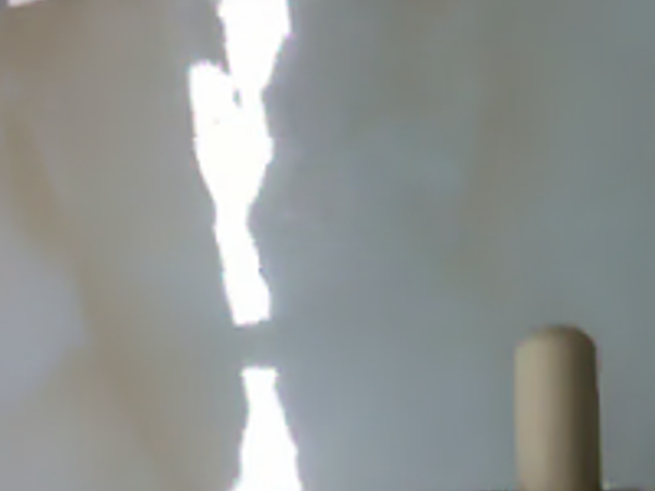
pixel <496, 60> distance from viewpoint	0.34 m
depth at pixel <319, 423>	0.37 m
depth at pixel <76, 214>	0.40 m
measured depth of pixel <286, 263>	0.37 m
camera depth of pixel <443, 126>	0.35 m
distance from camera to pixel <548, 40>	0.34 m
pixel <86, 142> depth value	0.39 m
